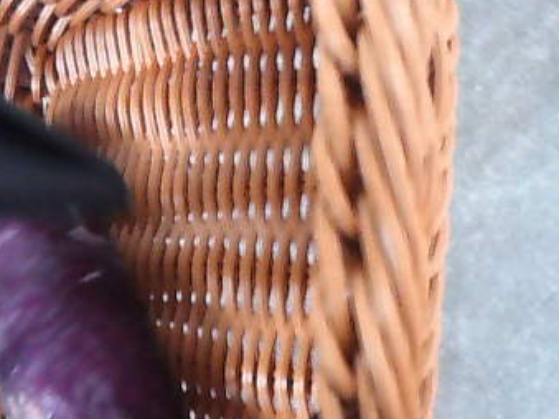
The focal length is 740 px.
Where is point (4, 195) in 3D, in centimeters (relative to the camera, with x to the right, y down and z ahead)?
(-6.6, -0.3, 19.1)

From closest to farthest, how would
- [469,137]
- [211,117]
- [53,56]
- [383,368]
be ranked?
1. [383,368]
2. [211,117]
3. [469,137]
4. [53,56]

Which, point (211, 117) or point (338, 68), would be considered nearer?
point (338, 68)

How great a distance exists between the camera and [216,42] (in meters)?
0.224

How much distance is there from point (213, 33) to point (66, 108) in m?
0.063

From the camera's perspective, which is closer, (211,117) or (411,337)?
(411,337)

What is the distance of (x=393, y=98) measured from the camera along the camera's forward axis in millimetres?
97

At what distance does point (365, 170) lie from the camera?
0.097 m

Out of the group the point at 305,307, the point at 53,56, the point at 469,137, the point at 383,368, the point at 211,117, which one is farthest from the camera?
the point at 53,56

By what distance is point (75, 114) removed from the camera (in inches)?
10.09

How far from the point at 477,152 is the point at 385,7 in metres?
0.152

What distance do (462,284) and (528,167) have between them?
4.3 centimetres

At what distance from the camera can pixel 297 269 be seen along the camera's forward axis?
0.638ft

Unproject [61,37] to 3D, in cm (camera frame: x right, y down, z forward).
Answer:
(-7.1, -5.6, 26.4)

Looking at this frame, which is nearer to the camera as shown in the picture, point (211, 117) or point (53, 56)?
point (211, 117)

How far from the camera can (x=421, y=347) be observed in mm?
97

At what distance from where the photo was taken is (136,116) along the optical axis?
238 millimetres

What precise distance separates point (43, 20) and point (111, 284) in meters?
0.097

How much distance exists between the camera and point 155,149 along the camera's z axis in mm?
232

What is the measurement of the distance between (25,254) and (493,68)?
15.3 centimetres

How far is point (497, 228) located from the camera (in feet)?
0.772

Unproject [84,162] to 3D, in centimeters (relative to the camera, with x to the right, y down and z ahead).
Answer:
(-5.3, -1.2, 21.6)

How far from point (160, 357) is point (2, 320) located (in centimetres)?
4.1
